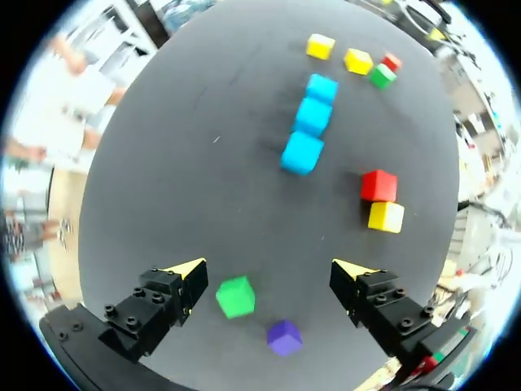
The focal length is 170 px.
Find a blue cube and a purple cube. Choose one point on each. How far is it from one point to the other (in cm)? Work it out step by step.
Blue cube: pixel (301, 154), depth ~ 15.0 cm
Purple cube: pixel (285, 341), depth ~ 14.1 cm
Offset across the image ~ 20.0 cm
Depth offset = 15.0 - 14.1 = 0.9 cm
Distance = sqrt(offset across the image**2 + depth offset**2) = sqrt(20.0**2 + 0.9**2) = 20.0 cm
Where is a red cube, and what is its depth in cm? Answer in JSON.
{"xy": [378, 183], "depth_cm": 15.2}
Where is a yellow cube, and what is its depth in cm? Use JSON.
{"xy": [386, 217], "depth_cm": 14.9}
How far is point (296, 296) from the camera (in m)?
0.174
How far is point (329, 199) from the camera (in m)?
0.180
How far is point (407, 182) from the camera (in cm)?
18.2
